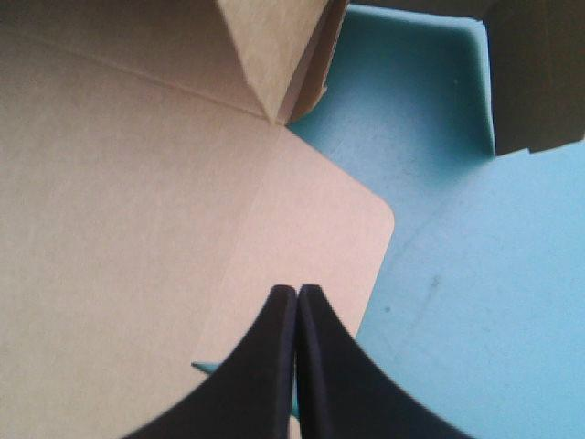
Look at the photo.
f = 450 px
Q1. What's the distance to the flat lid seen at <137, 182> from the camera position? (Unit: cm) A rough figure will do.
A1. 32 centimeters

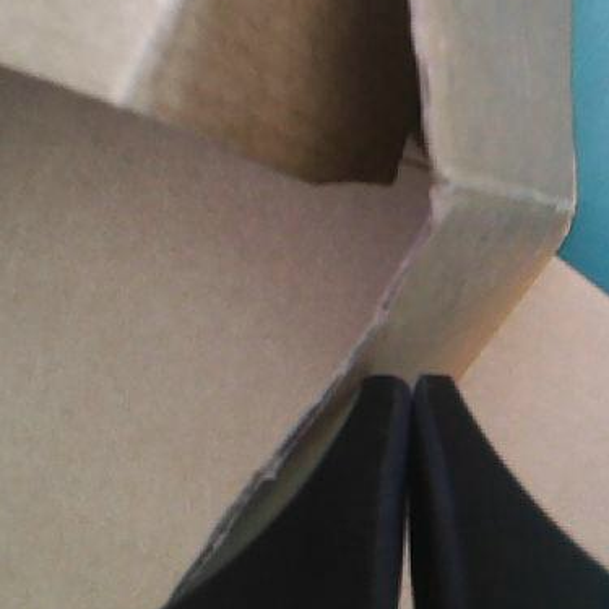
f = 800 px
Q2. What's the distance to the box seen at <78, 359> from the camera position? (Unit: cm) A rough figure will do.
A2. 33 centimeters

